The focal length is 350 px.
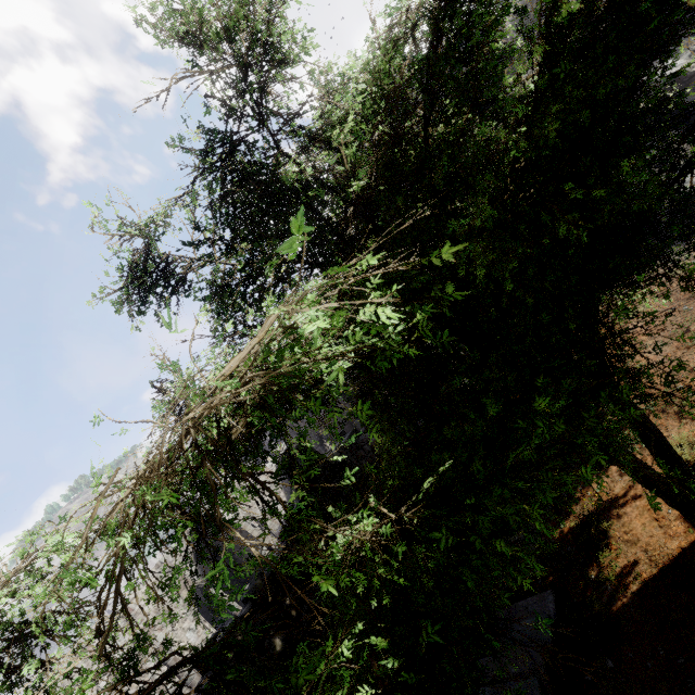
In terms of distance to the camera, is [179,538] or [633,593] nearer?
[179,538]

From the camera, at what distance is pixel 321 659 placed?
1.66 meters

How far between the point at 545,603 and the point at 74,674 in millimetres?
23224

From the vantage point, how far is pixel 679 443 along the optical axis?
27.5ft

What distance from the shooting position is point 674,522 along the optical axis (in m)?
7.40

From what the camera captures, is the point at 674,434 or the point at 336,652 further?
the point at 674,434

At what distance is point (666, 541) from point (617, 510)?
124 centimetres

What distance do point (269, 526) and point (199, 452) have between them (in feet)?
99.0

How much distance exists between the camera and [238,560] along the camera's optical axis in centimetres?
2383

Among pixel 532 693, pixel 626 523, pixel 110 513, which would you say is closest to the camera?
pixel 110 513

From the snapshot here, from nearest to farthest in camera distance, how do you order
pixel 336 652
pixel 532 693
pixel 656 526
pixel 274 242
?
1. pixel 336 652
2. pixel 274 242
3. pixel 532 693
4. pixel 656 526

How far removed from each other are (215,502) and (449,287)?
1287mm

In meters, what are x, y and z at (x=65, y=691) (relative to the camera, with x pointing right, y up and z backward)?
(-1.32, -1.61, -1.63)

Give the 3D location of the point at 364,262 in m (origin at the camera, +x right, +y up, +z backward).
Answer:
(0.07, 0.33, -1.35)

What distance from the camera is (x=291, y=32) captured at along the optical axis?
4582mm

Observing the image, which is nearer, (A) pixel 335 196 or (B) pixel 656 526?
(A) pixel 335 196

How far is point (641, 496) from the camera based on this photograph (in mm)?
8320

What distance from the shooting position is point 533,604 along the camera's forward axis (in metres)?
8.55

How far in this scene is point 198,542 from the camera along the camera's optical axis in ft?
7.69

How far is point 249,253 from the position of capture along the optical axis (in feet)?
17.9

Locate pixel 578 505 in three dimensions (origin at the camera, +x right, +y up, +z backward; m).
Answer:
(6.29, -4.31, -9.47)

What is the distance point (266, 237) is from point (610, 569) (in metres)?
10.0

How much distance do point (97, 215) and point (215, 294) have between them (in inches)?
73.6
